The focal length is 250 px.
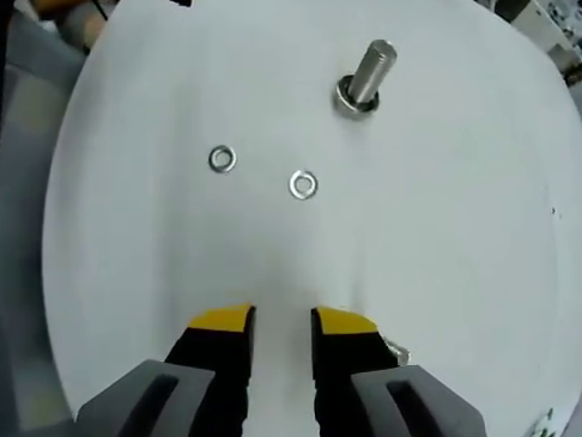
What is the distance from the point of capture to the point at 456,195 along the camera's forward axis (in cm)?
18.4

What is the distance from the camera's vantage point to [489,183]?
0.193 meters

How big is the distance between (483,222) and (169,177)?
26.2 cm

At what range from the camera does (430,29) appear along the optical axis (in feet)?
0.741

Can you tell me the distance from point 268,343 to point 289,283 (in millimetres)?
42

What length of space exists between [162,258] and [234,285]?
5.0 cm

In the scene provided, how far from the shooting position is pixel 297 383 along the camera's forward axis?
14.5 cm

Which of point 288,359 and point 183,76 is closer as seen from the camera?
point 288,359

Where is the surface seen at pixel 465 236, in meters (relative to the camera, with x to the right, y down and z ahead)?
(0.148, 0.018, 0.179)

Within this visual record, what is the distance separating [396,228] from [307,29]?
0.646 feet

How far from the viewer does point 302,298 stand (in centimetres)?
15.5

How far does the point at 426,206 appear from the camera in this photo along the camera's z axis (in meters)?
0.178

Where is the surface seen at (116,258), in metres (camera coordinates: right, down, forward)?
(-0.118, 0.030, 0.143)

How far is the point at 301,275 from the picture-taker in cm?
15.8

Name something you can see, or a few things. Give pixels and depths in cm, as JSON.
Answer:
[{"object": "table", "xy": [220, 159], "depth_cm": 16.3}]

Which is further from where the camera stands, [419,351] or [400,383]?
[419,351]

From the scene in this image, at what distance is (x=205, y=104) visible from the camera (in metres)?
0.168

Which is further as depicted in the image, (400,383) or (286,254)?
(286,254)
